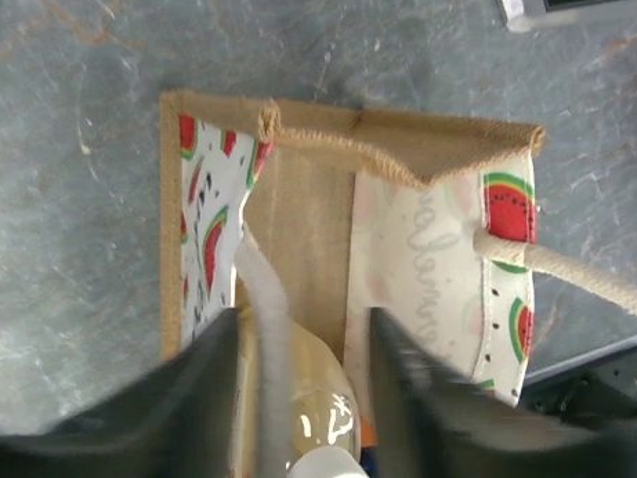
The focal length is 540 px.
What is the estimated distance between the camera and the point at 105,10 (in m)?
0.28

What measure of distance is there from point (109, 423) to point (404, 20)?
1.108 ft

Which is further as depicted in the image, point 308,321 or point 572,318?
point 572,318

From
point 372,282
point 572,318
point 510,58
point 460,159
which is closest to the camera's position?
point 460,159

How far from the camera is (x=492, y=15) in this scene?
38.2cm

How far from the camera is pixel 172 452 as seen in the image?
0.231 feet

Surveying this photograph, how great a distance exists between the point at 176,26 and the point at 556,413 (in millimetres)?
452

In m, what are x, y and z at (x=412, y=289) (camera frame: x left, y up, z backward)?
(-0.054, -0.029, -0.315)

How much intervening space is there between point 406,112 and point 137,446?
10.39 inches

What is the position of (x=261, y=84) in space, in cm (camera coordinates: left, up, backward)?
(3.4, 9.2, -32.5)

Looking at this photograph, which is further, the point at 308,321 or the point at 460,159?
the point at 308,321

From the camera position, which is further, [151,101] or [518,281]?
[151,101]

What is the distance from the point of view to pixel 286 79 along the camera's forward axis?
1.083ft

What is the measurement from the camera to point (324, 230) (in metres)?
0.36

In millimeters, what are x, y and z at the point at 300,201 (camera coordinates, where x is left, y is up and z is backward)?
(12, 24, -348)

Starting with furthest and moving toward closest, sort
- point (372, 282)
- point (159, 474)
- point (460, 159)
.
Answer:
point (372, 282), point (460, 159), point (159, 474)

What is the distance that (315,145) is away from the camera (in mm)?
197

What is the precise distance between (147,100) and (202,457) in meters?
0.25

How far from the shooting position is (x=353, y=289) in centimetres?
37.4

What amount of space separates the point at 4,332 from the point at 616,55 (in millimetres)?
486

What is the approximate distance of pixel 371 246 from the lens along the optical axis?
1.164 feet

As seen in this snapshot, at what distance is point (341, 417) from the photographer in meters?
0.22
